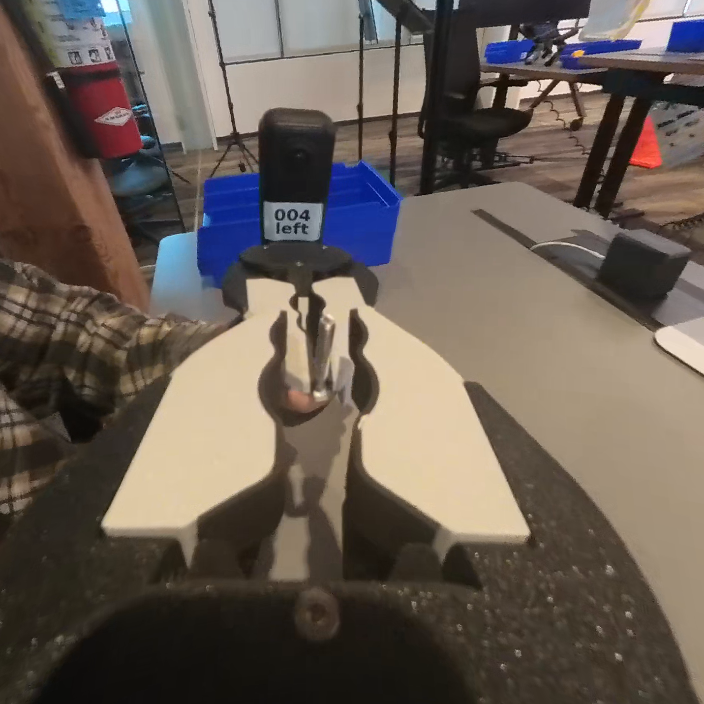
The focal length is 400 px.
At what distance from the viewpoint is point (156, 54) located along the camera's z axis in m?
3.643

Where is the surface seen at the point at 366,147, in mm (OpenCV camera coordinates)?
(133, -2131, 4061)

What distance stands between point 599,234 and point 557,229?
61 mm

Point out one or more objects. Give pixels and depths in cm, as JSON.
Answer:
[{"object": "black box", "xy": [642, 270], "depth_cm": 52.0}, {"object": "bolt", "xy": [325, 354], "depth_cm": 15.4}]

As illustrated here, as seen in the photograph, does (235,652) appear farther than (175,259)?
No

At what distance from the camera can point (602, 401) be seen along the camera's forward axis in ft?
1.319

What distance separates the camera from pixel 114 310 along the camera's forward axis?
39.2 centimetres

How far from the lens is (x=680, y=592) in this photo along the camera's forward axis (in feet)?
0.913

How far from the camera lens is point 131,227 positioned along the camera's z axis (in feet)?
8.098

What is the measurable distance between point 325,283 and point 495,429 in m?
0.159

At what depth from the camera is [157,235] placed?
2462 mm

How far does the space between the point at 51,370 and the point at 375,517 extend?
0.423m

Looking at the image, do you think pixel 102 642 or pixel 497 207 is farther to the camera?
pixel 497 207

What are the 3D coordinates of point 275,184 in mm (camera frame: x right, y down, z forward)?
(-49, -105, 241)

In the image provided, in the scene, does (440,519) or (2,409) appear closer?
(440,519)

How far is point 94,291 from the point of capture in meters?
0.398

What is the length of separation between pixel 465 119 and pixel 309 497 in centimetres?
269.5

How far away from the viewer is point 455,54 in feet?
7.934
